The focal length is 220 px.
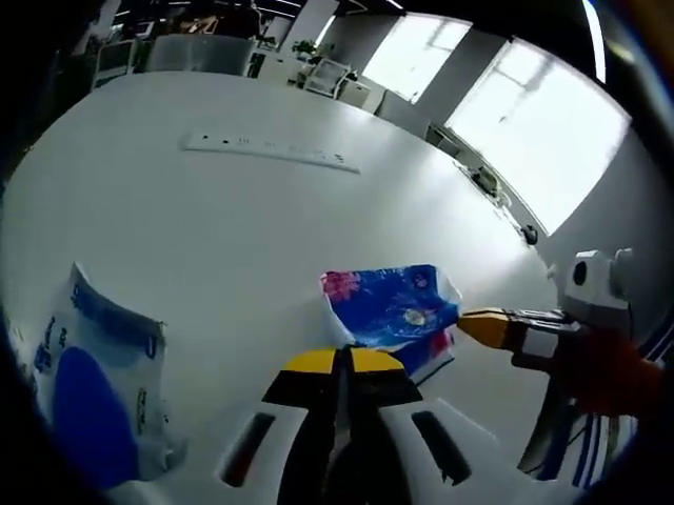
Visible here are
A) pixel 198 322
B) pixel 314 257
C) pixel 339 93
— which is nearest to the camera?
pixel 198 322

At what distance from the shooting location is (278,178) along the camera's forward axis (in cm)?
25.4

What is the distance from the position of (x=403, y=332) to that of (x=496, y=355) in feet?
0.699

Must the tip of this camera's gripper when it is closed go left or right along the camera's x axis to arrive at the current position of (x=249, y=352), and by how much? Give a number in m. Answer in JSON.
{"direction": "left", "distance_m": 0.059}

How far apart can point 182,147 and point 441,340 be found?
0.362 m

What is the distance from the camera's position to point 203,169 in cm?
20.5

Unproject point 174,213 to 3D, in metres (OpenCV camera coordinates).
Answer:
(-0.153, -0.034, 0.156)

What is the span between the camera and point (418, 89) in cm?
250.8

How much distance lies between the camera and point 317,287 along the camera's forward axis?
0.605ft

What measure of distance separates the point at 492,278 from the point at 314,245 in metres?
0.374

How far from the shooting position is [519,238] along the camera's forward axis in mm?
891

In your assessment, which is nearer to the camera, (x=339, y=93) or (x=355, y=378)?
(x=355, y=378)

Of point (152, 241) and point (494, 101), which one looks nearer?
point (152, 241)

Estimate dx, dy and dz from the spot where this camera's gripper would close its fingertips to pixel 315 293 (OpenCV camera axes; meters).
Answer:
(-0.021, -0.016, 0.055)

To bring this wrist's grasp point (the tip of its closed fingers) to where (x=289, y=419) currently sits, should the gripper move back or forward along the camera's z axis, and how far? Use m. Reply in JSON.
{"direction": "back", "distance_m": 0.071}

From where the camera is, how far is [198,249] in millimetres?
150

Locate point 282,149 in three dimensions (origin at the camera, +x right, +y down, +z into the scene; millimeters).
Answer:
(-92, -152, 303)

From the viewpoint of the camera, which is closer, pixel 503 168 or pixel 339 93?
pixel 503 168

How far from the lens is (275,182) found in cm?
24.7

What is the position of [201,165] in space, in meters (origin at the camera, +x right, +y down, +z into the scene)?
(-0.165, -0.099, 0.207)

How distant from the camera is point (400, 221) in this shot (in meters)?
0.322

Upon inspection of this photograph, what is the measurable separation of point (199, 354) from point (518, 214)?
240.7 cm

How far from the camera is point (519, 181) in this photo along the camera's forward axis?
164.9cm

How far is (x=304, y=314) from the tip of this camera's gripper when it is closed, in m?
0.047

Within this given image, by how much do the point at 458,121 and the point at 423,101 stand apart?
0.647 meters

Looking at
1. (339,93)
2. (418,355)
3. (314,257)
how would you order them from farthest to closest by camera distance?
(339,93)
(314,257)
(418,355)

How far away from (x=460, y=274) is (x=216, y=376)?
1.115ft
